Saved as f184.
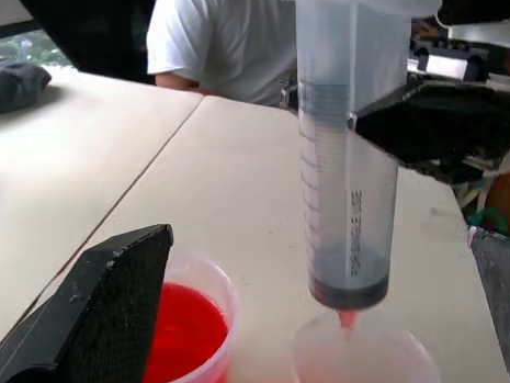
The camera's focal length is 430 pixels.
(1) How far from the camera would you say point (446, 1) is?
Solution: 20 cm
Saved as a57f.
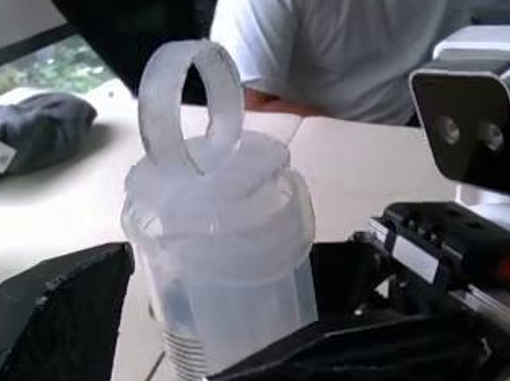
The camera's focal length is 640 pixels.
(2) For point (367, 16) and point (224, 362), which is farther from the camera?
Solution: point (367, 16)
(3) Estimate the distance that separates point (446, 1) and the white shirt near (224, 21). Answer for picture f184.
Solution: 82 cm
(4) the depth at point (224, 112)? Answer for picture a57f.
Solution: 15 cm
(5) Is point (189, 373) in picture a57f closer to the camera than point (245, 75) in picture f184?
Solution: yes
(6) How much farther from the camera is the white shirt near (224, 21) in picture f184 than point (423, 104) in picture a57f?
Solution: 76 cm
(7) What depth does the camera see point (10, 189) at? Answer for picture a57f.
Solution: 61 cm
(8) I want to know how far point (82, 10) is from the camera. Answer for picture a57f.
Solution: 115 cm
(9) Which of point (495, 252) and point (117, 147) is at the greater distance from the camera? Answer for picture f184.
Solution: point (117, 147)
